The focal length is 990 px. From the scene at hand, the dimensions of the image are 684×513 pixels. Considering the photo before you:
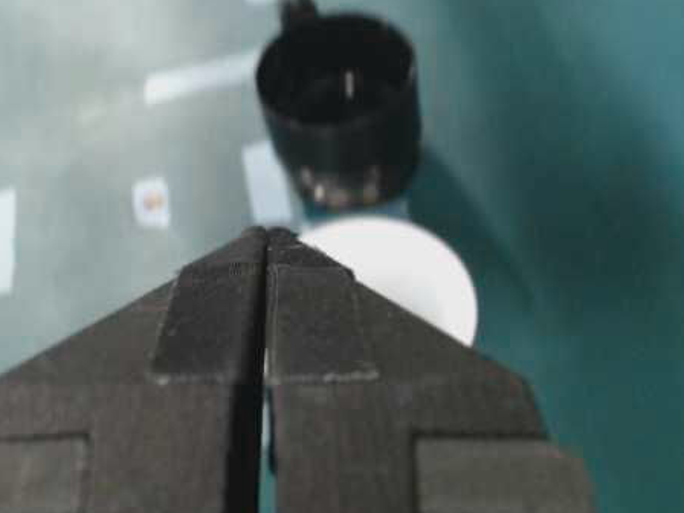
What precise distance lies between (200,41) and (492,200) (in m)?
0.186

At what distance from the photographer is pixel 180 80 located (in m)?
0.518

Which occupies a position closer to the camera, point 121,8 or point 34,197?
point 34,197

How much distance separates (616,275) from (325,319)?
348mm

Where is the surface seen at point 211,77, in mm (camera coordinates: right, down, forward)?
(-69, -95, 518)

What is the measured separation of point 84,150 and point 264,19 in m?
0.125

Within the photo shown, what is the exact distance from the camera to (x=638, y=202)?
1.501 feet

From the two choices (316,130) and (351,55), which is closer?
(316,130)

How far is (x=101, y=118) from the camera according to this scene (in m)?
0.507

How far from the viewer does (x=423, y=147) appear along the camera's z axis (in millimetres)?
483

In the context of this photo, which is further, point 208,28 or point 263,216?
point 208,28

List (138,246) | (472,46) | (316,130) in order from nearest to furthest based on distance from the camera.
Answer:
(316,130), (138,246), (472,46)

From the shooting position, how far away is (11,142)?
1.643ft

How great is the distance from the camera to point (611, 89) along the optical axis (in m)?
0.497

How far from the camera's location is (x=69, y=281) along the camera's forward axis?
45.0cm

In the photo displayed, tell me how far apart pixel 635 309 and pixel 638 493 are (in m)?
0.081

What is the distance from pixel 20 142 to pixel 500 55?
9.88 inches

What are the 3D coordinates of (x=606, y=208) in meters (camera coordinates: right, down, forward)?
(0.120, -0.022, 0.457)

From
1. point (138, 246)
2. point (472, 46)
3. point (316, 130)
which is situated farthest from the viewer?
point (472, 46)

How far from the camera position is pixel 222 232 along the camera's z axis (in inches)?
18.12

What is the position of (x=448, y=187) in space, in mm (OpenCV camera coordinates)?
(50, -33, 469)

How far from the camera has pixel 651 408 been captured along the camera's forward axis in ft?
1.314

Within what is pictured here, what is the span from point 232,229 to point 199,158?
0.049m
